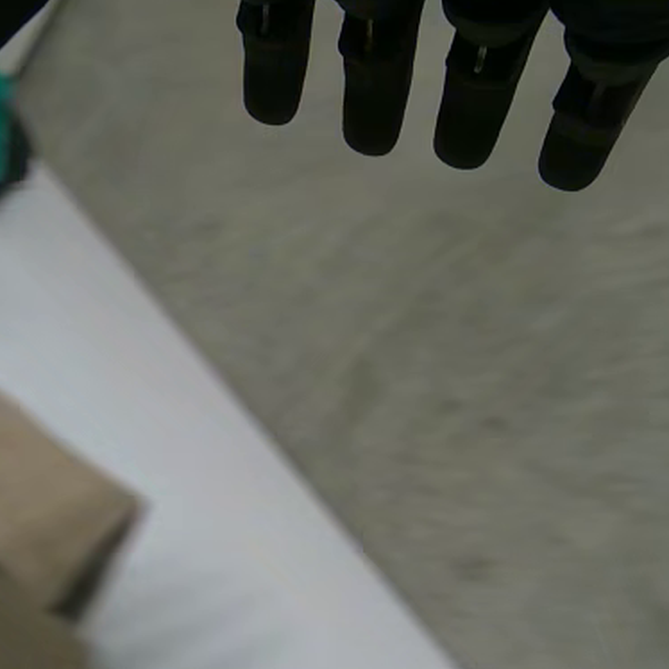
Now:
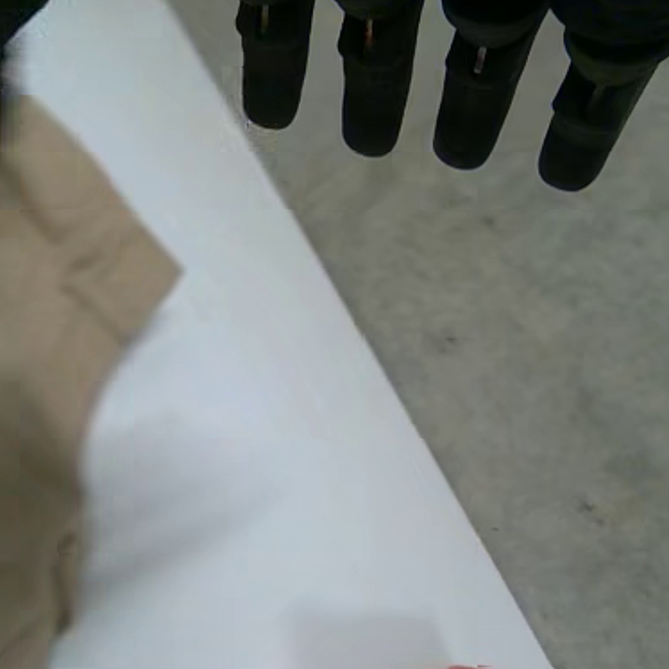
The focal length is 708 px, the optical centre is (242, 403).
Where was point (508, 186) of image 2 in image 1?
[512, 383]
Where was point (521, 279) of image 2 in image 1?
[550, 484]
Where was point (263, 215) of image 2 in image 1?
[241, 446]
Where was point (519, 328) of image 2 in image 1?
[561, 540]
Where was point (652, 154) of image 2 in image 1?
[666, 332]
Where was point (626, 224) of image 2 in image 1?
[658, 409]
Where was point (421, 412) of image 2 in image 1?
[462, 652]
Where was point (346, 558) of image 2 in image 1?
out of view
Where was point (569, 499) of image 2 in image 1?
out of view
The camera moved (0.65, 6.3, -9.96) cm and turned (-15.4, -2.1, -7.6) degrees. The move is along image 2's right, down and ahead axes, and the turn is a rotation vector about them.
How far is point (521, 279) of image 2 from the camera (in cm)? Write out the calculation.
Match in image 1: (550, 484)
Lens distortion: small
Corrected for the turn = (550, 484) rotated by (15.4, 2.1, 7.6) degrees = (580, 335)
Parallax in x = 580 - 521 = 59 px
Pixels from centre = 580 - 242 = 338 px
Depth = (focal length * move right - pixels from centre * move ahead) / parallax = (708 * 0.65 - 338 * (-9.96)) / 59 = (460.2 - (-3366.48)) / 59 = 3826.68 / 59 = 64.9 cm
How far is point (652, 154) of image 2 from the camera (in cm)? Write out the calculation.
Match in image 1: (666, 332)
Lens distortion: small
Corrected for the turn = (666, 332) rotated by (15.4, 2.1, 7.6) degrees = (747, 191)
Parallax in x = 747 - 652 = 95 px
Pixels from centre = 747 - 242 = 505 px
Depth = (focal length * move right - pixels from centre * move ahead) / parallax = (708 * 0.65 - 505 * (-9.96)) / 95 = (460.2 - (-5029.8)) / 95 = 5490 / 95 = 57.8 cm
